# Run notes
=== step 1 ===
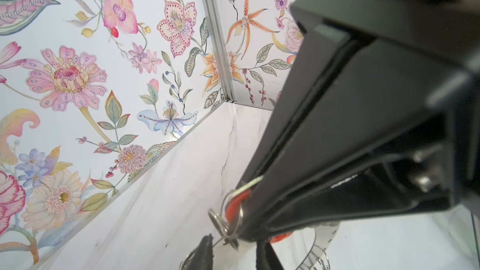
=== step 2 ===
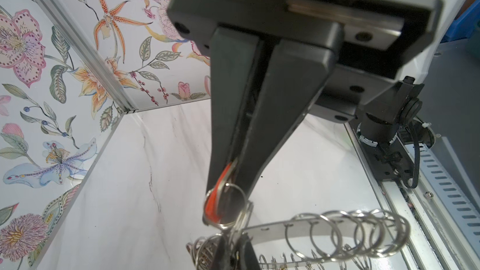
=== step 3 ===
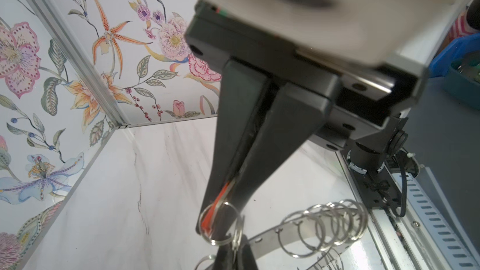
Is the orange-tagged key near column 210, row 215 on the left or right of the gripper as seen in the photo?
left
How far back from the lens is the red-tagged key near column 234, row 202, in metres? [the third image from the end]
around 0.081m
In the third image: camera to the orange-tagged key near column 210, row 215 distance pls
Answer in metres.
around 0.091m
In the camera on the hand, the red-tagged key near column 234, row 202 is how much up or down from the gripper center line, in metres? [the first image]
0.029m up
